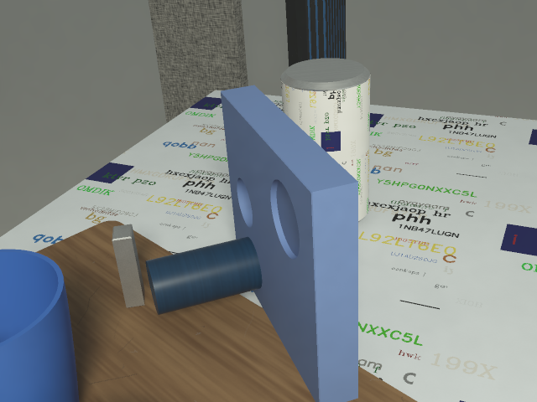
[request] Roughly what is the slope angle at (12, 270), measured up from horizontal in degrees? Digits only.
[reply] 86
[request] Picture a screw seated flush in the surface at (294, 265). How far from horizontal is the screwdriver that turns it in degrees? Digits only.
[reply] 0
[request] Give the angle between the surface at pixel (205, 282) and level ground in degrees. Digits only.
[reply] 72
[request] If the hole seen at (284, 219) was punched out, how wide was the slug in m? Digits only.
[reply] 0.04
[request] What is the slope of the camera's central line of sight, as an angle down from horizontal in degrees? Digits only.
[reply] 29
